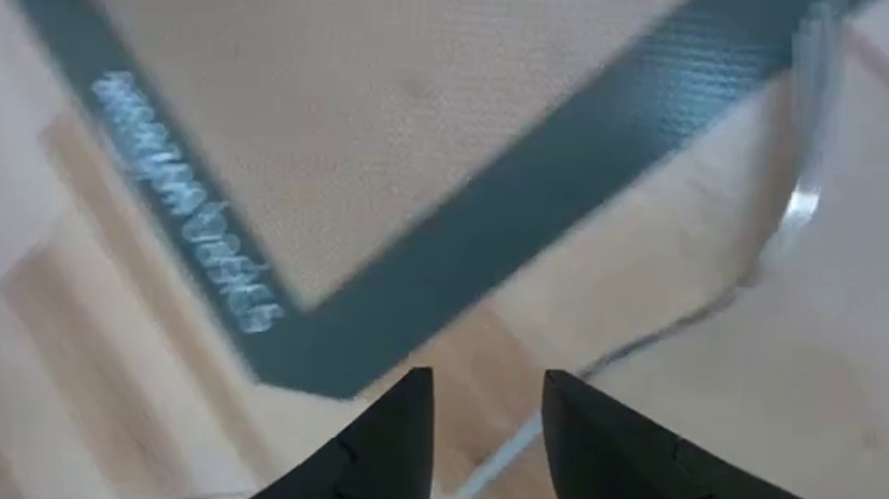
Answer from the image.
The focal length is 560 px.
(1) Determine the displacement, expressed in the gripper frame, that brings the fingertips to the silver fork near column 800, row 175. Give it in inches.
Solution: 2.5 inches right, 1.5 inches up, 0.7 inches forward
